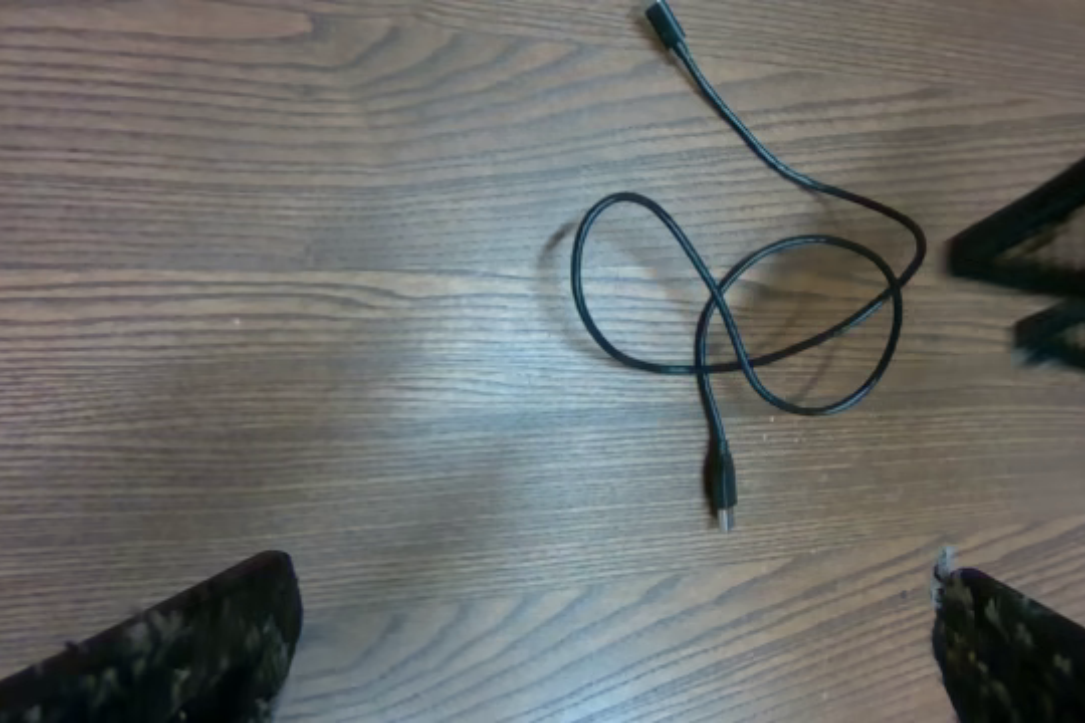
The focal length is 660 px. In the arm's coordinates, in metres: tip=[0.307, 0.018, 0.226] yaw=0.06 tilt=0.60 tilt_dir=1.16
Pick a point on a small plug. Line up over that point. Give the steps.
Small plug: at (720, 470)
Where the gripper would land: (481, 460)
Gap right in the image ≈ 0.126 m
Gap up in the image ≈ -0.007 m
Image right, in the arm's axes = (cos(yaw), sin(yaw)) = (cos(0.06), sin(0.06)) = (0.998, 0.060)
Image up, in the arm's axes = (-sin(yaw), cos(yaw)) = (-0.060, 0.998)
Move = gap right * image right + gap up * image up = 0.126 * (0.998, 0.060) + (-0.007) * (-0.060, 0.998) = (0.126, 0.001) m
New position = tip + move = (0.307, 0.018) + (0.126, 0.001) = (0.433, 0.019) m
Length of the move = sqrt(0.126^2 + 0.001^2) = 0.126 m
Lined up before the move (within 0.02 m)? 0.126 >= 0.02, so no
